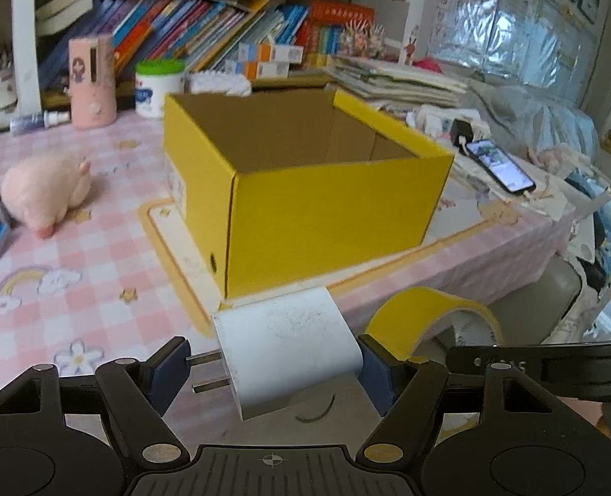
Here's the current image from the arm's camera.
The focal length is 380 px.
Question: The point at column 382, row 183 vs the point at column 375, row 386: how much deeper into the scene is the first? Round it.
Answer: 8 inches

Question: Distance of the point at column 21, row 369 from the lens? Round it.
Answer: 8 inches

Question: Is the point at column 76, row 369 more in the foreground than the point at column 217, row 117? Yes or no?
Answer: yes

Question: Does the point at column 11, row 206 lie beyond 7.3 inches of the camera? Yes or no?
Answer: yes

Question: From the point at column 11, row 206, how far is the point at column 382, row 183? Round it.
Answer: 14 inches

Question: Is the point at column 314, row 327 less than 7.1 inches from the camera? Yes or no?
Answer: yes

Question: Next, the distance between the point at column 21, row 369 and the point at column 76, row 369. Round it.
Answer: 2 inches

